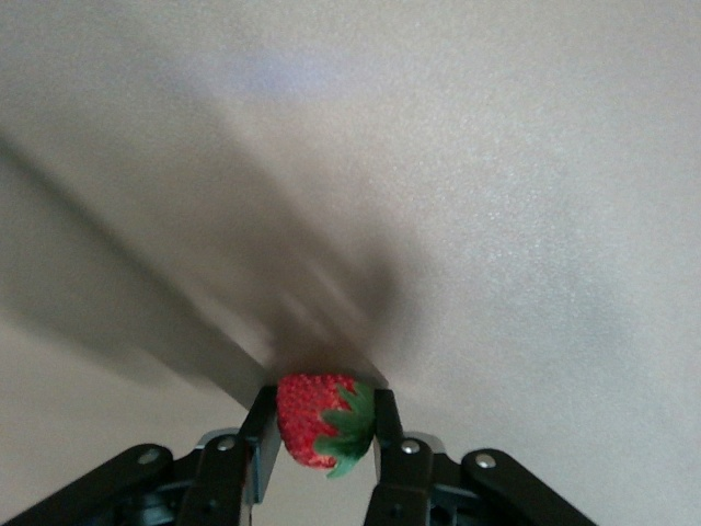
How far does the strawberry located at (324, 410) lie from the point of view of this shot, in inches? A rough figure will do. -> The depth is 5 inches.
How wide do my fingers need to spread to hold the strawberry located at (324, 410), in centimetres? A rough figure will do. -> Around 3 centimetres across.
